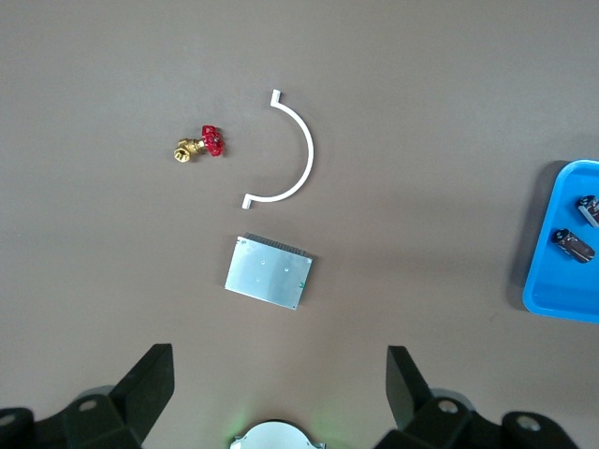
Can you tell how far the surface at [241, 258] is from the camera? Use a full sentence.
The surface at [241, 258] sits 61.3cm from the camera.

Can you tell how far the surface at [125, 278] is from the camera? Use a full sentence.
The surface at [125, 278] sits 67.4cm from the camera.

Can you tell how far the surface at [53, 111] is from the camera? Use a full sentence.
The surface at [53, 111] sits 61.2cm from the camera.

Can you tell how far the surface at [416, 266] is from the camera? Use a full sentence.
The surface at [416, 266] sits 63.8cm from the camera.

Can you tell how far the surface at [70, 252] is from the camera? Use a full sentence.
The surface at [70, 252] sits 66.7cm from the camera.

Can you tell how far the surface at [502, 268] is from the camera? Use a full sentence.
The surface at [502, 268] sits 63.1cm from the camera.

